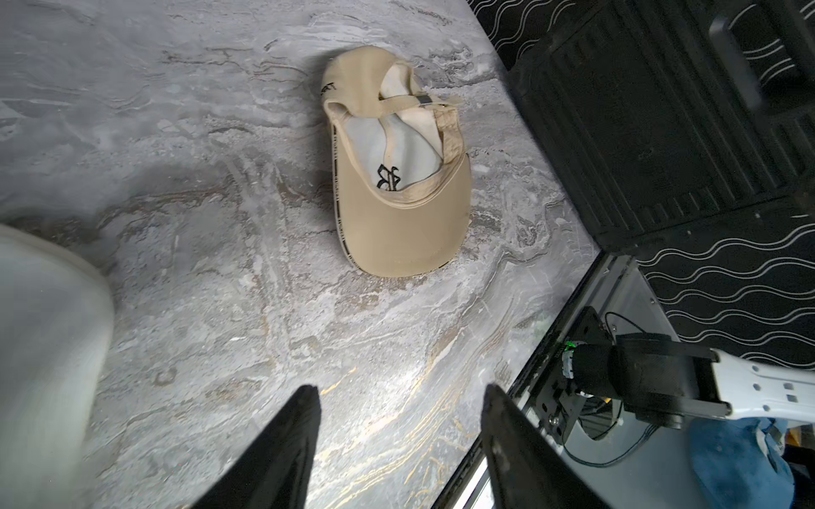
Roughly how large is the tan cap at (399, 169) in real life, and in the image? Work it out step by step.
Real size ≈ 25.5 cm
Endpoints: (386, 51), (412, 275)
Size in the image = √((412 - 386)² + (275 - 51)²) = 226 px
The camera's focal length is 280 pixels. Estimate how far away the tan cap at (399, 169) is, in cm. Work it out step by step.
Depth = focal length · real size / size in the image = 280 · 25.5 / 226 = 31.6 cm
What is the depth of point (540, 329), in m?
0.412
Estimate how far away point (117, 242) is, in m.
0.227
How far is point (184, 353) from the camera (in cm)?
23.0
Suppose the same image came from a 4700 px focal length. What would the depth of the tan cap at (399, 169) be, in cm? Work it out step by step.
Depth = focal length · real size / size in the image = 4700 · 25.5 / 226 = 530.3 cm
